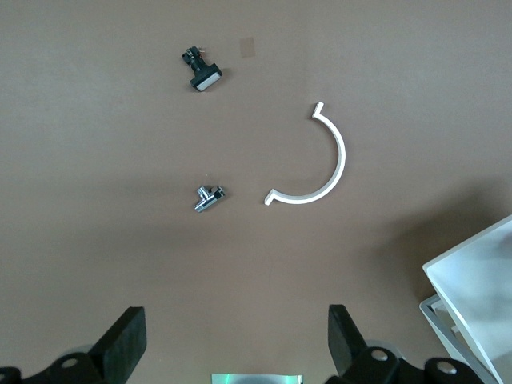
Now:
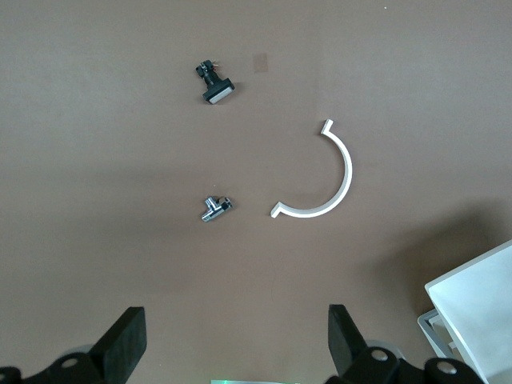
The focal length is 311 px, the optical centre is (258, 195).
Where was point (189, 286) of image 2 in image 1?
[185, 278]
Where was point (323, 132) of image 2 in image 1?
[314, 115]
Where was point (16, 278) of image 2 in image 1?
[11, 276]
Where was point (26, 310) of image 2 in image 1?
[22, 309]
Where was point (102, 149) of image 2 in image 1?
[91, 142]
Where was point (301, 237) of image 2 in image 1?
[296, 224]
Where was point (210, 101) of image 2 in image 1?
[197, 88]
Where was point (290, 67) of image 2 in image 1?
[278, 50]
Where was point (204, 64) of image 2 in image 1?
[190, 50]
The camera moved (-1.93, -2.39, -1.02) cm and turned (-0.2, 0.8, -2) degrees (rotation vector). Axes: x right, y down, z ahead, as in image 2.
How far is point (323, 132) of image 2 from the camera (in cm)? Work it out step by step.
In image 1: (314, 115)
Lens distortion: small
Corrected for the turn = (314, 115) rotated by (0.2, -0.8, 2) degrees = (312, 116)
Disparity in y = 116 - 132 = -16 px
Pixels from centre = 116 - 195 = -79 px
Depth = (focal length * move down - pixels from centre * move ahead) / disparity = (311 * (-2.39) - (-79) * (-1.02)) / (-16) = (-743.29 - 80.58) / (-16) = -823.87 / (-16) = 51.5 cm
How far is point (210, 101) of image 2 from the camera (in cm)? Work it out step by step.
In image 1: (197, 88)
Lens distortion: small
Corrected for the turn = (197, 88) rotated by (0.2, -0.8, 2) degrees = (196, 84)
Disparity in y = 84 - 101 = -17 px
Pixels from centre = 84 - 195 = -111 px
Depth = (focal length * move down - pixels from centre * move ahead) / disparity = (311 * (-2.39) - (-111) * (-1.02)) / (-17) = (-743.29 - 113.22) / (-17) = -856.51 / (-17) = 50.4 cm
